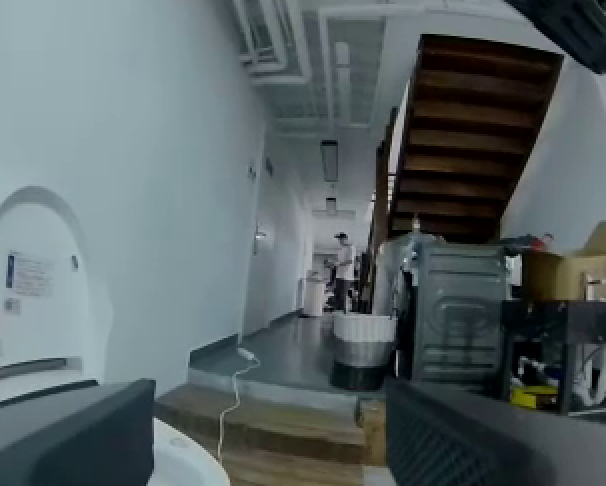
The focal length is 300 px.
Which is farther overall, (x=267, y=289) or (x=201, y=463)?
(x=267, y=289)

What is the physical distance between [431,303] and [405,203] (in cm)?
172.8

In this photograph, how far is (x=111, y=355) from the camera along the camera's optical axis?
3.083ft

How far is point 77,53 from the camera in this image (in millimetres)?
669

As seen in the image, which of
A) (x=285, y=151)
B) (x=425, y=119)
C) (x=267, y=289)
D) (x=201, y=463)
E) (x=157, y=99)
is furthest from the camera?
(x=285, y=151)

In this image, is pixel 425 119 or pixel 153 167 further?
pixel 425 119

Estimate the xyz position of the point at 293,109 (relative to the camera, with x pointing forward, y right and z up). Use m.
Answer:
(2.963, -0.086, 1.389)

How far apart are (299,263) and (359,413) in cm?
318.7

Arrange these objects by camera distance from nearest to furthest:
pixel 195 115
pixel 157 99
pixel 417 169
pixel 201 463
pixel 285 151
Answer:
pixel 201 463 < pixel 157 99 < pixel 195 115 < pixel 417 169 < pixel 285 151

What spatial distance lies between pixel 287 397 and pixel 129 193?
1214mm

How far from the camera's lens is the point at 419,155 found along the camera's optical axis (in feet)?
8.77

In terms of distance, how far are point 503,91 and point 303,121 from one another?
1.90m

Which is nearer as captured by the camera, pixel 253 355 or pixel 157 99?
pixel 157 99

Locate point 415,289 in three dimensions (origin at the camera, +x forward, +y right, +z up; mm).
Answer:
(1578, 602, -246)

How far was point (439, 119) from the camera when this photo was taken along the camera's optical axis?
7.641ft

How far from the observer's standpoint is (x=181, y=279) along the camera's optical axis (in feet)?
4.69

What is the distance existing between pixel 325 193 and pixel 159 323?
3173 millimetres

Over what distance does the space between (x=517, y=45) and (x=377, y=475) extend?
8.968 feet

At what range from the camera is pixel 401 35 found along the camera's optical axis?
6.027 feet

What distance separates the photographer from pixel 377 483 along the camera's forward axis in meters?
1.07

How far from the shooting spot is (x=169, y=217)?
4.221ft

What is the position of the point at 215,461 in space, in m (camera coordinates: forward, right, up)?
(0.542, -0.177, -0.467)

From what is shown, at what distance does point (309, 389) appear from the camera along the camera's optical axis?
4.765 feet
